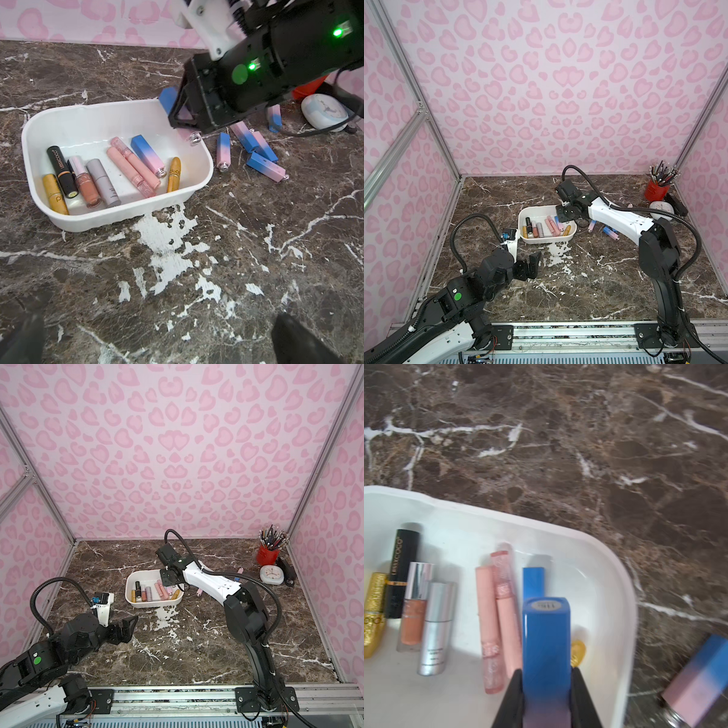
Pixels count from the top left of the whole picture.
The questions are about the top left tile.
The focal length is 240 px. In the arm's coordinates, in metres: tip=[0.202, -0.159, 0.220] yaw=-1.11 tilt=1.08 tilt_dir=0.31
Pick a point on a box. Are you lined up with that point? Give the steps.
Box: at (113, 216)
Spot straight below the gripper: (111, 347)
Gap right in the picture ≈ -0.016 m
Gap up in the picture ≈ 0.128 m
Picture right, in the arm's axes = (cos(yaw), sin(yaw)) = (cos(-1.11), sin(-1.11)) = (0.445, -0.896)
Picture up, in the arm's axes = (-sin(yaw), cos(yaw)) = (0.896, 0.445)
Move = gap right × picture right + gap up × picture up = -0.016 × (0.445, -0.896) + 0.128 × (0.896, 0.445) = (0.108, 0.071) m
Target = tip + move = (0.202, -0.159) + (0.108, 0.071) = (0.310, -0.088) m
Length of the move = √(0.108² + 0.071²) = 0.129 m
Lined up (within 0.02 m)? 0.129 ≥ 0.02, so no
